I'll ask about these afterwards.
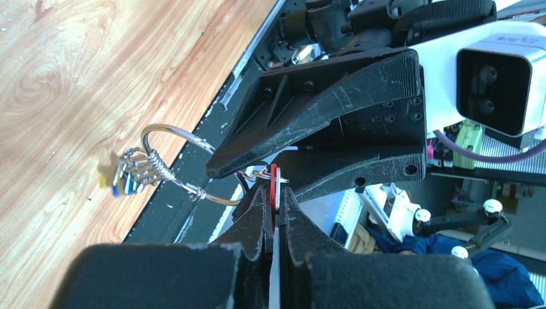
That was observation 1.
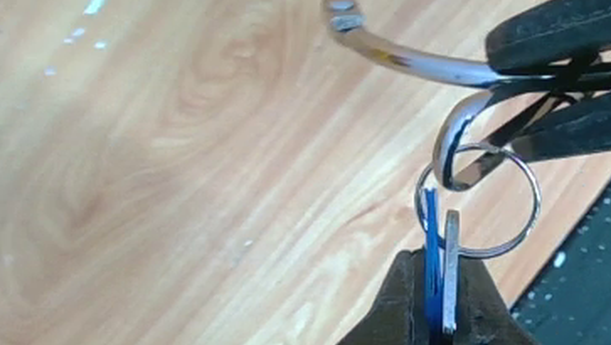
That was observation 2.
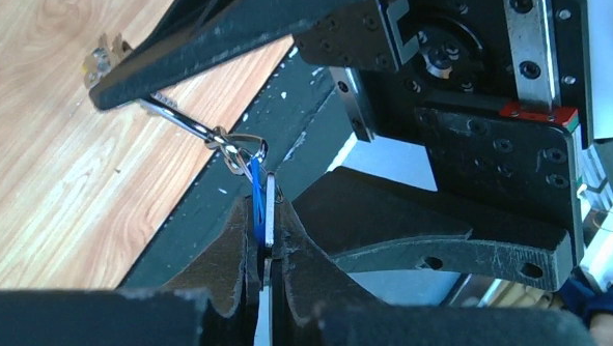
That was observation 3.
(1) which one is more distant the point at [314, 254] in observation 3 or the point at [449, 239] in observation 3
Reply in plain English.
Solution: The farther one is the point at [449, 239] in observation 3.
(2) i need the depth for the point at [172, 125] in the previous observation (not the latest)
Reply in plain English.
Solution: I'd estimate 272 millimeters.
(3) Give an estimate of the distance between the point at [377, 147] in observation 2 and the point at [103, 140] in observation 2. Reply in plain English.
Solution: That's roughly 100 millimeters.
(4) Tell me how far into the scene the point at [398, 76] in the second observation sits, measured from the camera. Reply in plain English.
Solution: The depth is 285 millimeters.
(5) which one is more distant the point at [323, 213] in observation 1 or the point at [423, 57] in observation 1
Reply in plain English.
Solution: My answer is the point at [323, 213] in observation 1.
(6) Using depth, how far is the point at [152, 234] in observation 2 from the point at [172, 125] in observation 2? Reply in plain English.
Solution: It's about 41 millimeters.
